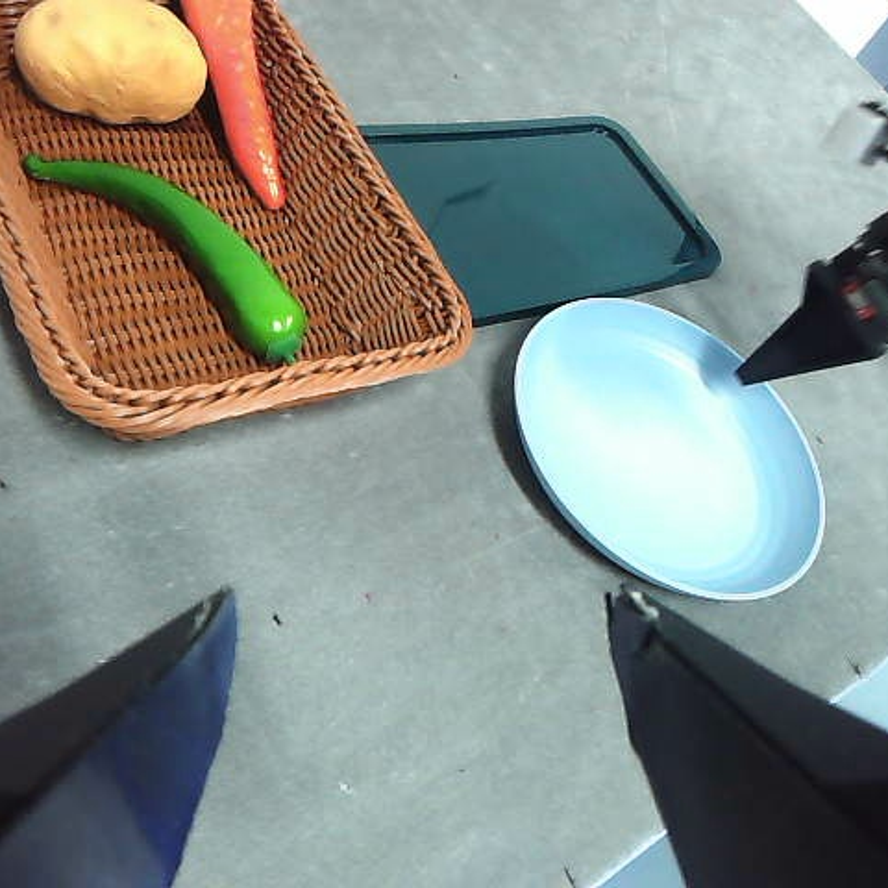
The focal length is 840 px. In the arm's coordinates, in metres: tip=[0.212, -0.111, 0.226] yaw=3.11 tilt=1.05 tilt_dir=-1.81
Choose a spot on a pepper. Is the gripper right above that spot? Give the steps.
Pepper: at (219, 250)
Spot straight below the gripper: (223, 879)
Offset right in the picture ≈ -0.047 m
Offset up in the picture ≈ 0.255 m
Picture right, in the arm's axes = (cos(yaw), sin(yaw)) = (cos(3.11), sin(3.11)) = (-1.000, 0.032)
Picture up, in the arm's axes = (-sin(yaw), cos(yaw)) = (-0.032, -1.000)
Move = offset right × picture right + offset up × picture up = -0.047 × (-1.000, 0.032) + 0.255 × (-0.032, -1.000) = (0.039, -0.257) m
New position = tip + move = (0.212, -0.111) + (0.039, -0.257) = (0.251, -0.368) m
Length of the move = √(0.039² + (-0.257)²) = 0.260 m
Lined up (within 0.02 m)? 0.260 ≥ 0.02, so no
